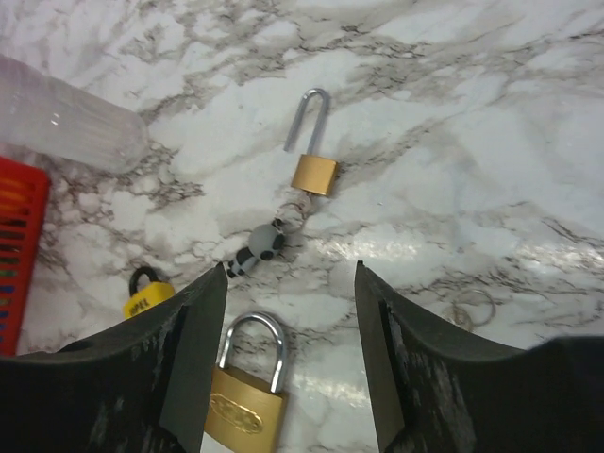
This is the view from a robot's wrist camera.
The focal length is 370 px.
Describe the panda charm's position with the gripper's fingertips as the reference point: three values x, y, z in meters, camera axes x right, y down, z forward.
(-0.020, -0.013, 0.118)
